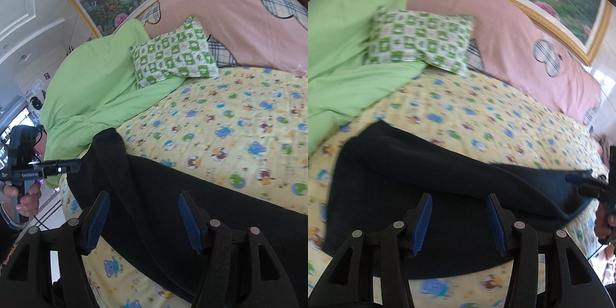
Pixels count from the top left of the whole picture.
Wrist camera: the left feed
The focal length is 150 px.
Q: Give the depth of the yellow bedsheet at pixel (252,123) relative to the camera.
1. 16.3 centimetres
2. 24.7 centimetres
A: 2
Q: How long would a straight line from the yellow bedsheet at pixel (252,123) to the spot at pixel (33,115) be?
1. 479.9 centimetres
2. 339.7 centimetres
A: 2
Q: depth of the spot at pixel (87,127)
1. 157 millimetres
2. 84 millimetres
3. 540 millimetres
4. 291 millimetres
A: 3
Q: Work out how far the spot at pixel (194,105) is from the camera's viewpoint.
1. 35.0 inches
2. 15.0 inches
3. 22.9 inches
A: 2
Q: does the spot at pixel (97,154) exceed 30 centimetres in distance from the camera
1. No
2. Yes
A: 2
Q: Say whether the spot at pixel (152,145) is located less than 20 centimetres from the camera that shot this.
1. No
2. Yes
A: 1
